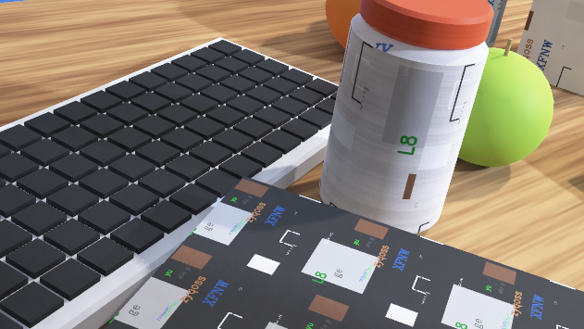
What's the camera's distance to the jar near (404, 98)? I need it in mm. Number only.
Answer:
339
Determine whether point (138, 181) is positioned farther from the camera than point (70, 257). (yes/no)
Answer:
Yes.
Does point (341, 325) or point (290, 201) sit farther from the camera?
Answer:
point (290, 201)
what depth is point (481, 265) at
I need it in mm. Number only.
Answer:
320
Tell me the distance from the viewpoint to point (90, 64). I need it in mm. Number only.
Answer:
501
